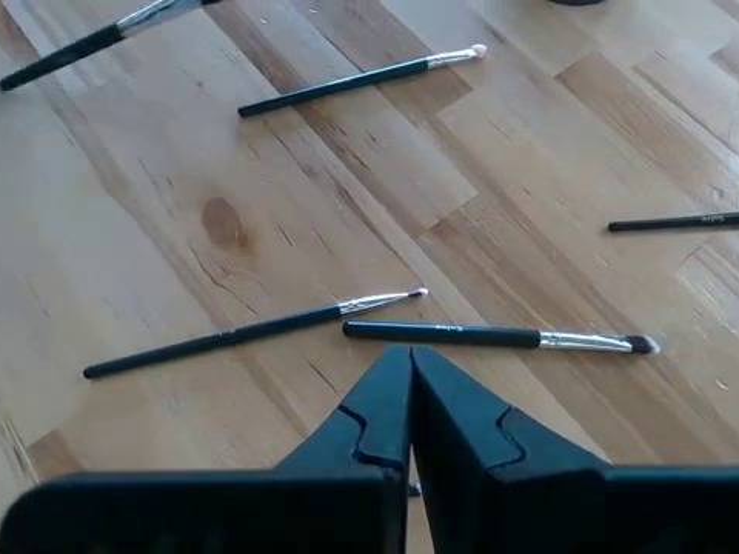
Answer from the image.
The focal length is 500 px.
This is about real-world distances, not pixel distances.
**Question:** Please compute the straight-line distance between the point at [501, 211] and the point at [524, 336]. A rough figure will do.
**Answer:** about 0.06 metres

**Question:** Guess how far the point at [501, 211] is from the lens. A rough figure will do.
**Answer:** about 0.24 metres

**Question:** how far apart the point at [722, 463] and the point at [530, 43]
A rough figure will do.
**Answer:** about 0.23 metres

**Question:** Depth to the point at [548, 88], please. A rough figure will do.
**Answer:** about 0.28 metres

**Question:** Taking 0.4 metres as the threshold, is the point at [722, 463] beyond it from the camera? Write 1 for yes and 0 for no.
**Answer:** 0

